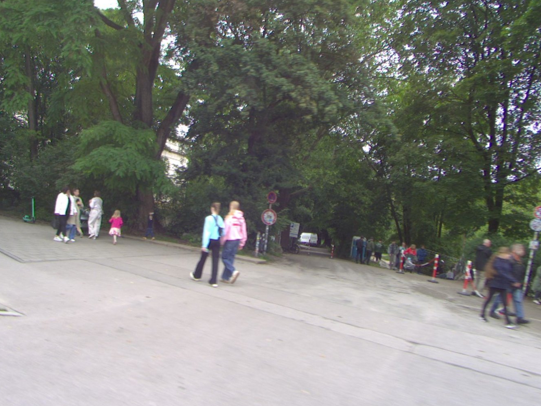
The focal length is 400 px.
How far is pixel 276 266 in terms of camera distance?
1314 cm

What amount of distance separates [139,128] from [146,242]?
16.6ft

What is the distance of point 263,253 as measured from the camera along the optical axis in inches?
629

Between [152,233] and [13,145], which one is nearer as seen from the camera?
[152,233]

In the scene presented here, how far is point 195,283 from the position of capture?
26.7 feet

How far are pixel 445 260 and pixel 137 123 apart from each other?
32.1m

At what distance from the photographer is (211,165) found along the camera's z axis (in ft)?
46.0

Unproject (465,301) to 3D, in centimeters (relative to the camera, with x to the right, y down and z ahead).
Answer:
(506, 249, 1095)

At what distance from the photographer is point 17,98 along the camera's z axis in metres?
12.6

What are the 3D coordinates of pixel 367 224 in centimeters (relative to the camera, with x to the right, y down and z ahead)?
(1066, 240, 4594)

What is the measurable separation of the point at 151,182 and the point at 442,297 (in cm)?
1103

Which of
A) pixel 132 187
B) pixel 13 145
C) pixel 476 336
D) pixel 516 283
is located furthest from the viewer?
pixel 13 145

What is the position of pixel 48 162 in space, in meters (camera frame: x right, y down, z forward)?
(-10.50, -1.87, 18.20)

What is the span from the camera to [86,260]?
360 inches

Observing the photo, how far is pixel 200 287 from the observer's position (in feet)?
25.5

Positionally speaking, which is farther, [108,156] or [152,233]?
[152,233]

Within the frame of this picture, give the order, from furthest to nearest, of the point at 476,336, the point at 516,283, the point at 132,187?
the point at 132,187 → the point at 516,283 → the point at 476,336

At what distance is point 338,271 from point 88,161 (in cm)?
932

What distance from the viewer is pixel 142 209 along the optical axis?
16.7 metres

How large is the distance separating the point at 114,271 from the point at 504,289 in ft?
26.0

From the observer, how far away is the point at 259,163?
14422mm

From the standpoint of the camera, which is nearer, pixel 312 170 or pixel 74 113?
pixel 74 113

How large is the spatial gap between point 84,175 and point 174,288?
419 inches
